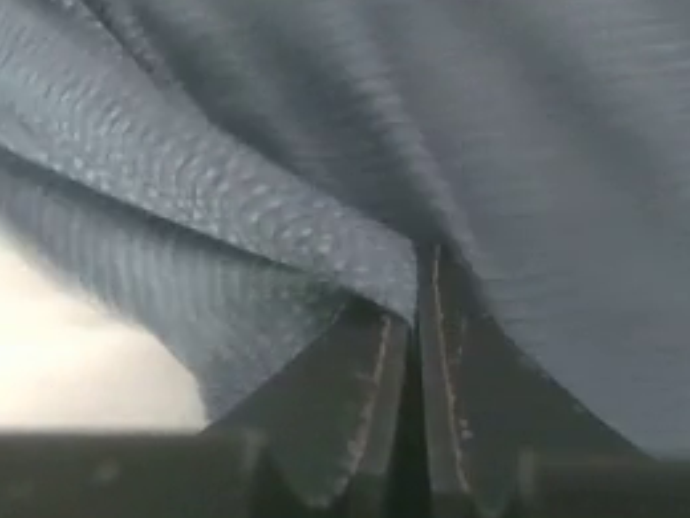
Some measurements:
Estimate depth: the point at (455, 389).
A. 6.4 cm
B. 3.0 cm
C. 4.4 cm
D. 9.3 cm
D
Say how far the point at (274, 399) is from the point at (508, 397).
2.0 cm
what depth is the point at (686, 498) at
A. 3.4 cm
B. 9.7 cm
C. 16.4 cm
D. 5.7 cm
A
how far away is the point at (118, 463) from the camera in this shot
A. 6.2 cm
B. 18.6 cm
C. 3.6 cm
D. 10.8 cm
C
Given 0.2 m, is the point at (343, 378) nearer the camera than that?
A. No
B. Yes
B
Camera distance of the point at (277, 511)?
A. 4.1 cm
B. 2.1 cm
A
